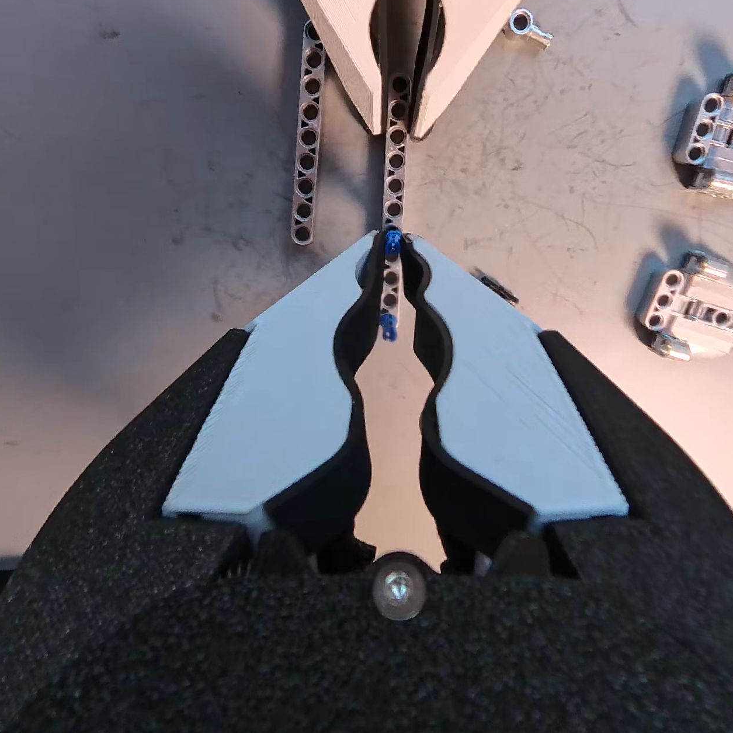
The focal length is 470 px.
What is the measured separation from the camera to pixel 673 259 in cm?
16.5

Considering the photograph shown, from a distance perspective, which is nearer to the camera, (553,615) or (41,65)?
(553,615)

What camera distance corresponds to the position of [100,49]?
0.145 m

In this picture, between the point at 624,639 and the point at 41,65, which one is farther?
the point at 41,65

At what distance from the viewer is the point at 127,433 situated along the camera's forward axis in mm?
80

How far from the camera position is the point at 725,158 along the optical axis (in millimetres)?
144

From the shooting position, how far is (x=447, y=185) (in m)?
0.158

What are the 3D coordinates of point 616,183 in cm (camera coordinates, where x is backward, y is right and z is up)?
(-15.6, 9.1, 6.7)

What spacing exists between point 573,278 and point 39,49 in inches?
7.84

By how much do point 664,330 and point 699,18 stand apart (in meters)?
0.109

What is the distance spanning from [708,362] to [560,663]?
0.179 m

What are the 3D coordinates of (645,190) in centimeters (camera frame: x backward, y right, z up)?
(-15.6, 10.3, 6.5)

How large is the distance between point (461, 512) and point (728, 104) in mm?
166

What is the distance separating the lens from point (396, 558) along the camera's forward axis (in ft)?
0.221

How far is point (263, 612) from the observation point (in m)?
0.056

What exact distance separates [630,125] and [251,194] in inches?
5.38

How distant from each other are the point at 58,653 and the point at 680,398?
0.678 ft

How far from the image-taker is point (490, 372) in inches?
3.40

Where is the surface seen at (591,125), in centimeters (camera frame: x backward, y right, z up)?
(-14.8, 8.0, 8.5)

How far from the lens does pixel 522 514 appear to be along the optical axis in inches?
2.63

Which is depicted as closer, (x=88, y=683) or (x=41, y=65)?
(x=88, y=683)
